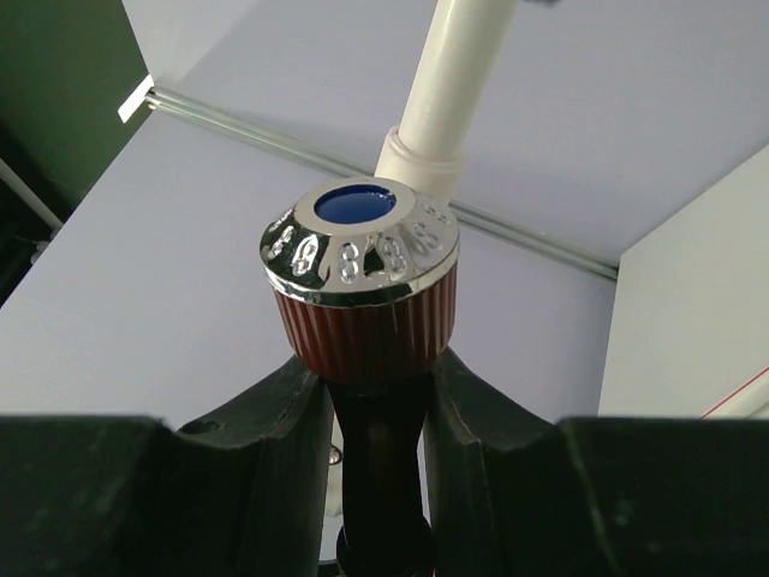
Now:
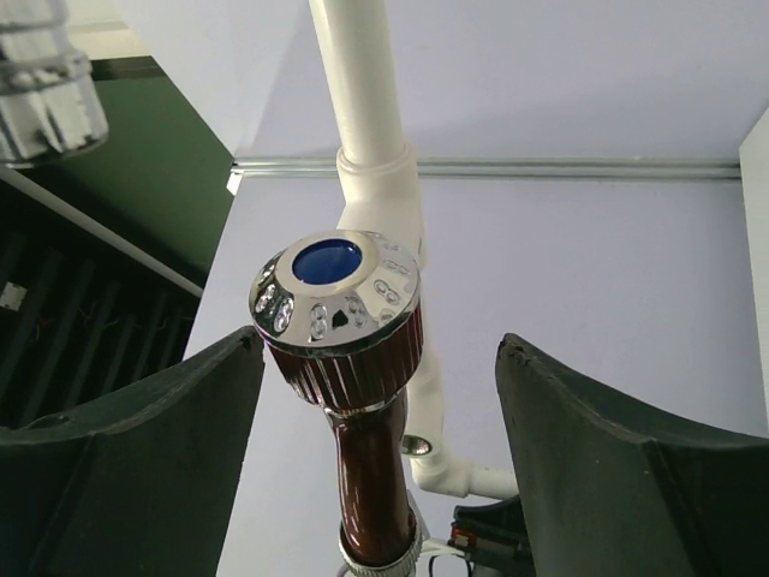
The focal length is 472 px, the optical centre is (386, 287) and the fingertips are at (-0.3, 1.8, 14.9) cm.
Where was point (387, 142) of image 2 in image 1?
[450, 144]
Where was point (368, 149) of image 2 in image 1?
[432, 143]
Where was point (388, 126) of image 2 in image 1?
[460, 132]
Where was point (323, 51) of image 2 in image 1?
[431, 43]
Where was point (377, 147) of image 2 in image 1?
[439, 145]
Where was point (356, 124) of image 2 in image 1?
[435, 117]
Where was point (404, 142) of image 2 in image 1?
[459, 150]
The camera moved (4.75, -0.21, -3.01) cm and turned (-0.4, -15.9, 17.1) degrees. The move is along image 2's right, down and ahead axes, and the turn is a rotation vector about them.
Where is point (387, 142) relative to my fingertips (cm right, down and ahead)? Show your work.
In image 1: (450, 144)
Lens distortion: small
Corrected for the turn = (450, 144) rotated by (0.4, 15.9, -17.1) degrees = (540, 97)
Parallax in x = 540 - 387 = 153 px
Pixels from centre = 540 - 386 = 154 px
Depth = (focal length · move right - pixels from centre · move ahead) / parallax = (472 · 4.75 - 154 · (-3.01)) / 153 = (2242 - (-463.54)) / 153 = 2705.54 / 153 = 17.7 cm
Right of the camera = (x - centre x) · depth / focal length = (387 - 386) · 17.7 / 472 = 0.0 cm
Down from the camera = (y - centre y) · depth / focal length = (142 - 287) · 17.7 / 472 = -5.4 cm
From the fingertips = (right, down, depth) - fingertips = (0.0, -5.4, 17.7) - (-0.3, 1.8, 14.9) = (0.3, -7.2, 2.8) cm
Would the fingertips close on that exact spot? no
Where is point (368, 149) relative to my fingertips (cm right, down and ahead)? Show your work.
In image 1: (432, 143)
Lens distortion: small
Corrected for the turn = (432, 143) rotated by (0.4, 15.9, -17.1) degrees = (520, 104)
Parallax in x = 520 - 368 = 152 px
Pixels from centre = 520 - 386 = 134 px
Depth = (focal length · move right - pixels from centre · move ahead) / parallax = (472 · 4.75 - 134 · (-3.01)) / 152 = (2242 - (-403.34)) / 152 = 2645.34 / 152 = 17.4 cm
Right of the camera = (x - centre x) · depth / focal length = (368 - 386) · 17.4 / 472 = -0.7 cm
Down from the camera = (y - centre y) · depth / focal length = (149 - 287) · 17.4 / 472 = -5.1 cm
From the fingertips = (right, down, depth) - fingertips = (-0.7, -5.1, 17.4) - (-0.3, 1.8, 14.9) = (-0.4, -6.9, 2.5) cm
Would the fingertips close on that exact spot? no
